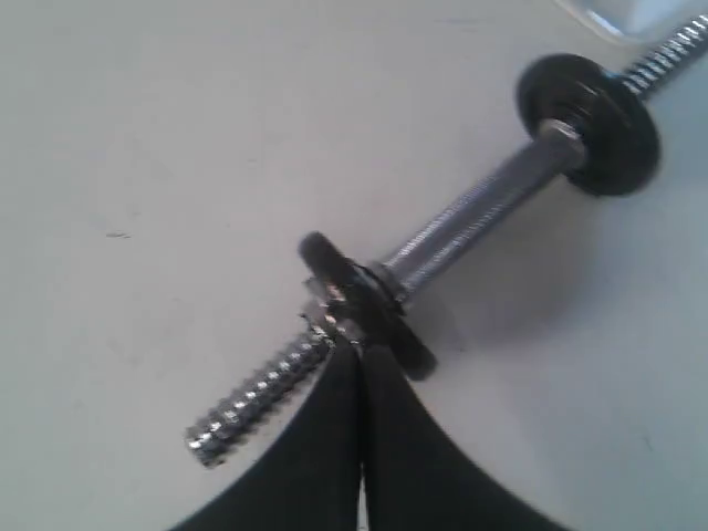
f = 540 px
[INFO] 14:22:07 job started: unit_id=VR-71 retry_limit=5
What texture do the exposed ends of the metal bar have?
Ridged, like screw threads
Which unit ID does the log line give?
The log line gives the unit ID as VR-71.
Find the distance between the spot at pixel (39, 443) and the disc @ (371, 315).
about 20.0 cm
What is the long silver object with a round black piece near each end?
It is a dumbbell bar with small black weight plates on it.
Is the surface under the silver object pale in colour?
Yes, it's pale
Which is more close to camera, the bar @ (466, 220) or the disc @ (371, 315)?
the disc
